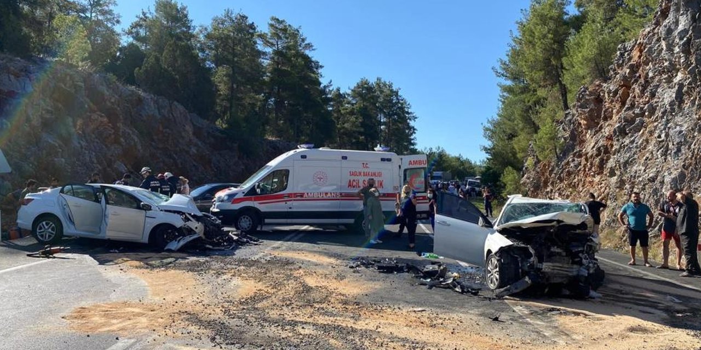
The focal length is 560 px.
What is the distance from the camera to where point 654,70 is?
19.3 m

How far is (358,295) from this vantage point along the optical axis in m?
8.16

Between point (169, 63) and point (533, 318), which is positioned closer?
point (533, 318)

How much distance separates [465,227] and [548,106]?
23.4m

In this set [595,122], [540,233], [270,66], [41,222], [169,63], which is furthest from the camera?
[270,66]

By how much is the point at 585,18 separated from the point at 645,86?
12.1 meters

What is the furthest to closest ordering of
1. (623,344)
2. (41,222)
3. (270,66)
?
(270,66)
(41,222)
(623,344)

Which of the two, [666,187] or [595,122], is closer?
[666,187]

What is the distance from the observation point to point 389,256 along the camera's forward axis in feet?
40.6

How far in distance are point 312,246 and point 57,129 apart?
19014mm

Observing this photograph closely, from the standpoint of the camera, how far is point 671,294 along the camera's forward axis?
29.2 ft

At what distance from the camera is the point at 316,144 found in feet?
185

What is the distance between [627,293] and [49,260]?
1035 centimetres

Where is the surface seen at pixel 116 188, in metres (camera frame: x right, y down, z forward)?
(-5.33, 0.32, 12.68)

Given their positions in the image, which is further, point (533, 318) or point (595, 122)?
point (595, 122)

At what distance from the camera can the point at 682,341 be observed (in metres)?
6.04

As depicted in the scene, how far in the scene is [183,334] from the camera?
5.86m

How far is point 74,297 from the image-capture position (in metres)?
7.50

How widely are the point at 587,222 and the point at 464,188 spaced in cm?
3964

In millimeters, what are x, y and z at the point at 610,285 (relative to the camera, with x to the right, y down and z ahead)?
(4483, 1913, 9578)

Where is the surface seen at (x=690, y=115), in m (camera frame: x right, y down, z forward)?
(10.04, -1.77, 16.41)

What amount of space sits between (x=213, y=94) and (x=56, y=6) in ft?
46.7

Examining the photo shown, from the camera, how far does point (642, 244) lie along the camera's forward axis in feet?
40.0
